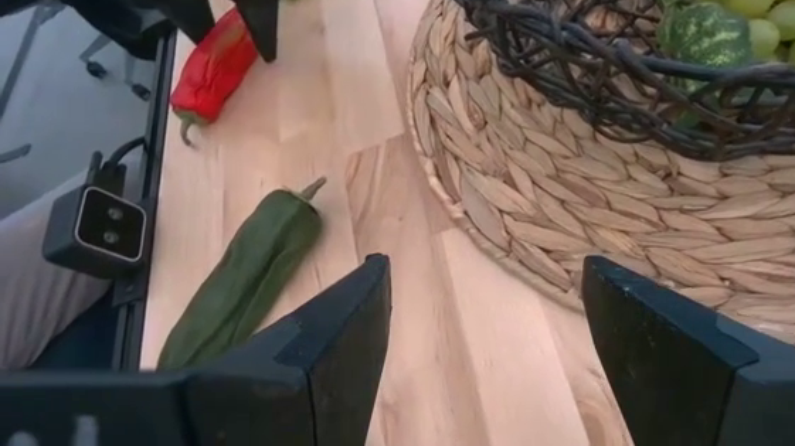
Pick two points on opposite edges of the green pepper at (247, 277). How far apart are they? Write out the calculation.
Actual span ≈ 3.8 cm
Edge pixels: (221, 259), (277, 298)
Span in pixels = √((277 - 221)² + (298 - 259)²) = 68 px
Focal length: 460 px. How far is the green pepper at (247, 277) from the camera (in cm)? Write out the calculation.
Depth = focal length · actual span / span in pixels = 460 · 3.8 / 68 = 25.7 cm
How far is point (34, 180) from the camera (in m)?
1.719
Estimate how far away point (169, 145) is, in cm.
36.1
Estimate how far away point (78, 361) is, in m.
0.663
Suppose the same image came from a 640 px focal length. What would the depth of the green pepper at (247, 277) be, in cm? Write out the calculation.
Depth = focal length · actual span / span in pixels = 640 · 3.8 / 68 = 35.8 cm
